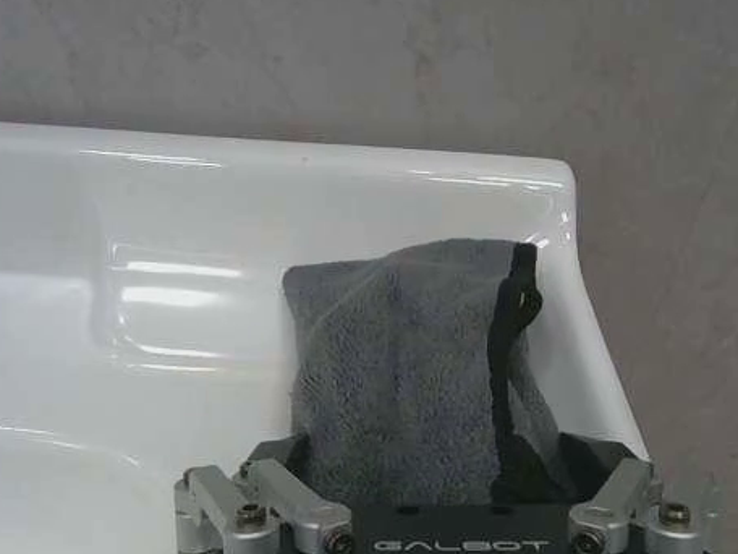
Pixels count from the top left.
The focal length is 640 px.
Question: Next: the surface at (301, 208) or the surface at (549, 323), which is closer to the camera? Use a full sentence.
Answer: Of the two, the surface at (301, 208) and the surface at (549, 323), the one nearest the camera is the surface at (549, 323).

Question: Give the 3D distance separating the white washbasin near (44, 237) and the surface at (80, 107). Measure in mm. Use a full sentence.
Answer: A string stretched from the white washbasin near (44, 237) to the surface at (80, 107) would measure 61 mm.

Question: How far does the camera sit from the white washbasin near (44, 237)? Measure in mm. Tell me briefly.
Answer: The depth of the white washbasin near (44, 237) is 296 mm.

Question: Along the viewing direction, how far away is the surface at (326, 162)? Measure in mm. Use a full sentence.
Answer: From where the picture was taken, the surface at (326, 162) is about 286 mm away.

